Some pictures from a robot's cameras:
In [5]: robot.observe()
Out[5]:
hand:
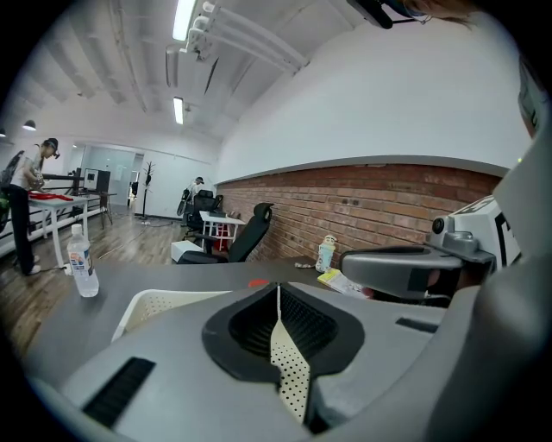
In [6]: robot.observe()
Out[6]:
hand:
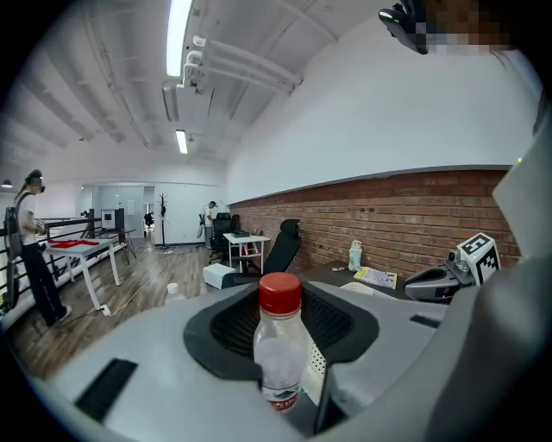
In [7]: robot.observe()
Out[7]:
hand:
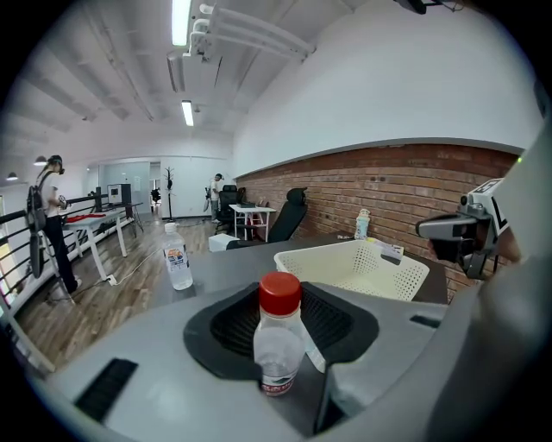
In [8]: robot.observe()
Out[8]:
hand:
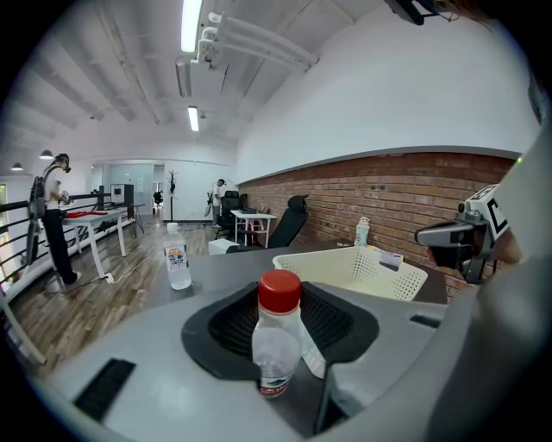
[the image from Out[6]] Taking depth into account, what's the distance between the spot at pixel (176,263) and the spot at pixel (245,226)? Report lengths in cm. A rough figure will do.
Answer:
~182 cm
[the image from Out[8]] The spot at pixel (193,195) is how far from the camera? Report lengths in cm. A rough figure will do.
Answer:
~391 cm
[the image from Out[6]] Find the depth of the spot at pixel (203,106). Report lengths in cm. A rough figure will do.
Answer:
~147 cm
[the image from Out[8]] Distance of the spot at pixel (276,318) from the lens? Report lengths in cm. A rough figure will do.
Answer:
~9 cm
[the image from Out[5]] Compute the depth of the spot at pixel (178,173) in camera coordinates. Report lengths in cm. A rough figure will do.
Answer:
~347 cm
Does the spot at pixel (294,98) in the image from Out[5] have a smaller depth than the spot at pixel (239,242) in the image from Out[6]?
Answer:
Yes
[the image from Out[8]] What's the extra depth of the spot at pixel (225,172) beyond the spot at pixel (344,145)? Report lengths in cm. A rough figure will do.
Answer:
~345 cm
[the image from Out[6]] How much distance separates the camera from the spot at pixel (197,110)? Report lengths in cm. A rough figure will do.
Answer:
~152 cm
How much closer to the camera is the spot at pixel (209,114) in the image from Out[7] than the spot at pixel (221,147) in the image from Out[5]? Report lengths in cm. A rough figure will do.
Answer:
123 cm
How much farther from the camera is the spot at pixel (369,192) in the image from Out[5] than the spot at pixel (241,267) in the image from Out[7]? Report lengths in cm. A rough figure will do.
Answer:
17 cm
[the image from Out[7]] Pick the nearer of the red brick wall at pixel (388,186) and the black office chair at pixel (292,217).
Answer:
The red brick wall
